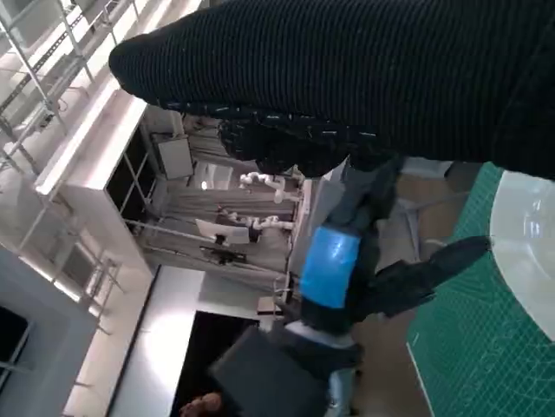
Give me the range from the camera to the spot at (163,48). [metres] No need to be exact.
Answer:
Roughly 0.09 metres.
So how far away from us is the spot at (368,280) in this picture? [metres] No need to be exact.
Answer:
Roughly 0.21 metres from the viewpoint.
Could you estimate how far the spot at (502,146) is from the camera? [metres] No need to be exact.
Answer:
Roughly 0.08 metres from the viewpoint.
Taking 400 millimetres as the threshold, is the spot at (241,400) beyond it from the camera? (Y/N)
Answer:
N
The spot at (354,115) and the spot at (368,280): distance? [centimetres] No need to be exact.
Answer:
It's about 14 centimetres.
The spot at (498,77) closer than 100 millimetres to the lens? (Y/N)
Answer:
Y
